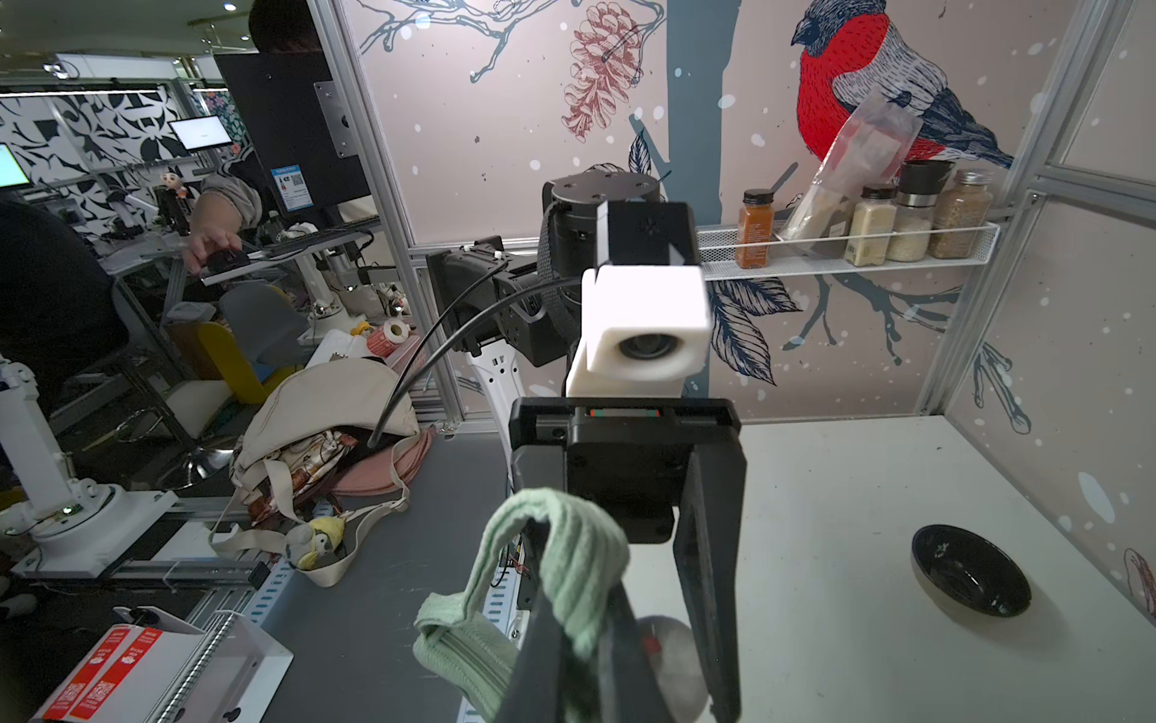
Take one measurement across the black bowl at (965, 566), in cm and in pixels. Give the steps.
Real size ≈ 8.7 cm
Edges: (953, 600), (989, 541)
Size in the image = √((989 - 953)² + (600 - 541)²) = 69 px
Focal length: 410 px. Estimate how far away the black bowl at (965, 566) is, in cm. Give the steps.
Distance from the camera = focal length × real size / size in the image = 410 × 8.7 / 69 = 51.7 cm
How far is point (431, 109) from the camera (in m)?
0.643
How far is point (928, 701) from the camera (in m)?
0.458
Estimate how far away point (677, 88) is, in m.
0.619
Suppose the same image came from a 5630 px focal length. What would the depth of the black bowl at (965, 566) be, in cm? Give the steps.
Distance from the camera = focal length × real size / size in the image = 5630 × 8.7 / 69 = 709.9 cm
